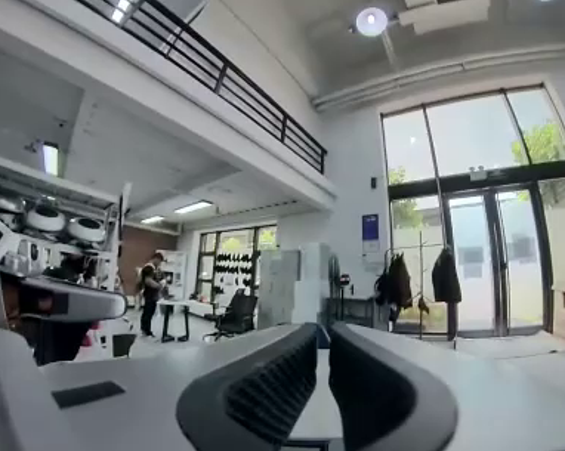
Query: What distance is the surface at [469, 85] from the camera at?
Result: The surface at [469, 85] sits about 2815 mm away.
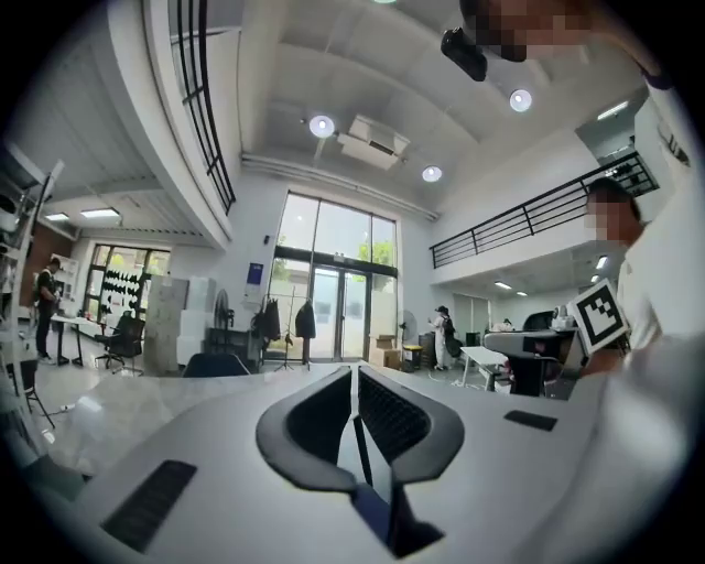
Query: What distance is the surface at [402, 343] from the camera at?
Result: The surface at [402, 343] sits about 4196 mm away.
